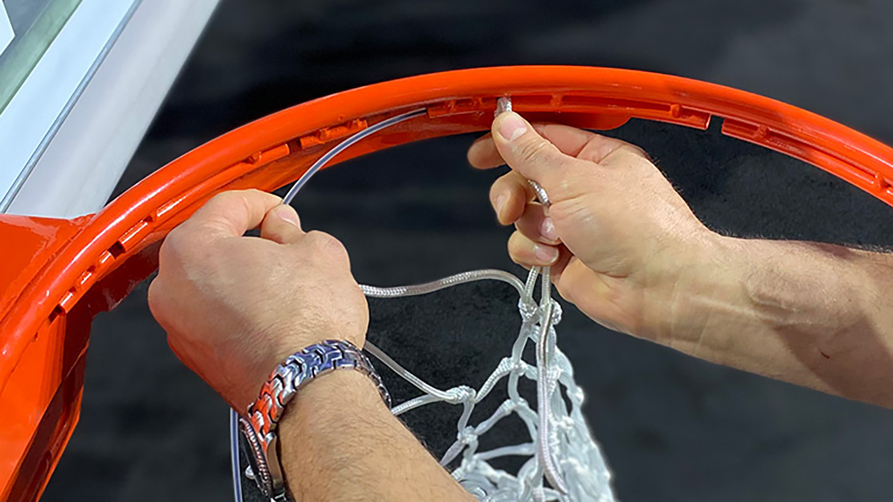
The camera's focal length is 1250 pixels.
The clear plastic wire near (344,148) has a depth from the camera of 26.1 inches.
The camera is separated from the watch near (283,394) by 22.3 inches.
The point at (683,163) is at a depth of 27.1 inches.
Between the point at (391,104) and the point at (632,415), the object deeper in the scene is the point at (632,415).
By my estimate, the point at (42,196) is 28.9 inches from the camera.
The distance from the clear plastic wire near (344,148) to the watch near (283,394) is 6.1 inches.
